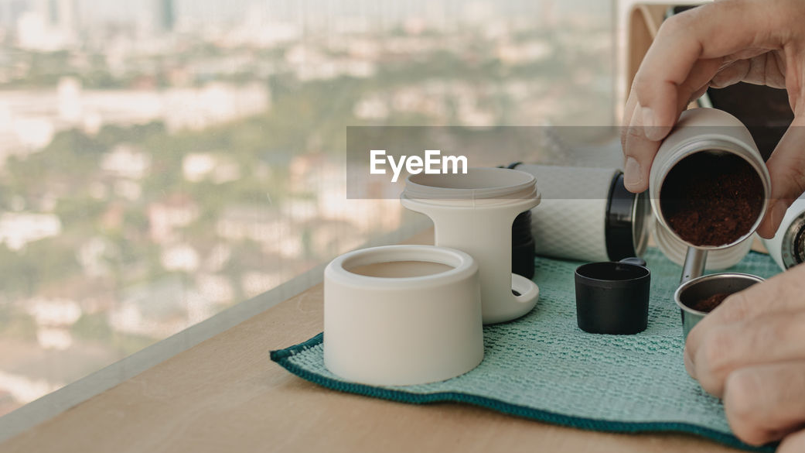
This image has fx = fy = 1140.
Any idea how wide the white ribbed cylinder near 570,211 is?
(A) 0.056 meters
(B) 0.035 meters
A
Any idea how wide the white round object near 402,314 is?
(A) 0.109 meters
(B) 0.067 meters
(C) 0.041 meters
B
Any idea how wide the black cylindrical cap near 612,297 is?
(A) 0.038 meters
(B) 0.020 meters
A
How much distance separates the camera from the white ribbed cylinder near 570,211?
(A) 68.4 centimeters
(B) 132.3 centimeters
A
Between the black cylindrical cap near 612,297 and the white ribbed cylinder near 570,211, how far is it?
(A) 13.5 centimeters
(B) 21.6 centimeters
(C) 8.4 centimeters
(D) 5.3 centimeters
A
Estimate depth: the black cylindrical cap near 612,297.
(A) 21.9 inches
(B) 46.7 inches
A
